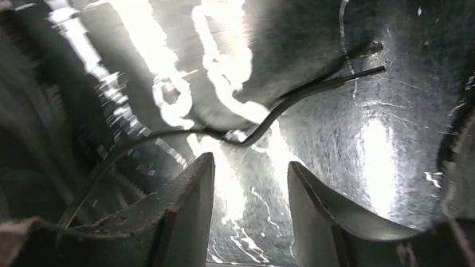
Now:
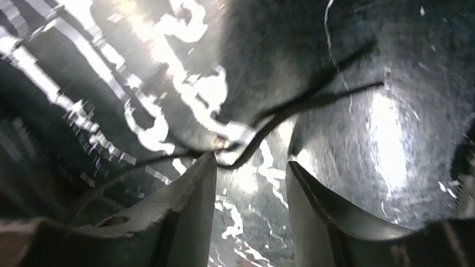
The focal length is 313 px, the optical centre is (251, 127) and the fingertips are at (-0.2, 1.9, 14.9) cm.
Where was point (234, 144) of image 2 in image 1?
[248, 123]
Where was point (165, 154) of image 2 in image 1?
[182, 129]
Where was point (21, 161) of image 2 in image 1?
[50, 126]
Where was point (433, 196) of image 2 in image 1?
[420, 186]
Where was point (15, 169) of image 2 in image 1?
[43, 132]
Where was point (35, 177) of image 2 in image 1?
[60, 143]
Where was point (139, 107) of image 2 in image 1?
[168, 82]
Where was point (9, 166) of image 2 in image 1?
[39, 129]
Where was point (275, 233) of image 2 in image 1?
[273, 220]
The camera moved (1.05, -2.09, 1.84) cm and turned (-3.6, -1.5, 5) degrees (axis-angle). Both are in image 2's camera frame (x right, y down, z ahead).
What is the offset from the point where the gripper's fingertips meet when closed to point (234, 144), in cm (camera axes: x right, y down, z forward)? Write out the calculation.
Same point in image 1: (248, 123)
Lens distortion: small
Without the rotation = (248, 123) rotated by (3.6, 1.5, -5) degrees = (255, 103)
Parallax in y = 103 − 144 = -41 px
Pixels from centre = 103 − 127 = -24 px
Depth = (focal length × move down − pixels from centre × move ahead) / parallax = (313 × (-2.09) − (-24) × 1.84) / (-41) = (-654.17 − (-44.16)) / (-41) = -610.01 / (-41) = 14.9 cm
Right of the camera = (x − centre x) × depth / focal length = (234 − 251) × 14.9 / 313 = -0.8 cm
Down from the camera = (y − centre y) × depth / focal length = (144 − 127) × 14.9 / 313 = 0.8 cm
Offset = (right, down, depth) − fingertips = (-0.8, 0.8, 14.9) − (-0.2, 1.9, 14.9) = (-0.6, -1.1, 0.0) cm
Between the fingers? maybe
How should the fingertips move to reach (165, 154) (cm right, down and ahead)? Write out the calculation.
Same point in image 1: (182, 129)
Lens distortion: small
Without the rotation = (182, 129) rotated by (3.6, 1.5, -5) degrees = (190, 115)
Parallax in y = 115 − 154 = -39 px
Pixels from centre = 115 − 127 = -12 px
Depth = (focal length × move down − pixels from centre × move ahead) / parallax = (313 × (-2.09) − (-12) × 1.84) / (-39) = (-654.17 − (-22.08)) / (-39) = -632.09 / (-39) = 16.2 cm
Right of the camera = (x − centre x) × depth / focal length = (165 − 251) × 16.2 / 313 = -4.5 cm
Down from the camera = (y − centre y) × depth / focal length = (154 − 127) × 16.2 / 313 = 1.4 cm
Offset = (right, down, depth) − fingertips = (-4.5, 1.4, 16.2) − (-0.2, 1.9, 14.9) = (-4.3, -0.5, 1.3) cm
Between the fingers? maybe
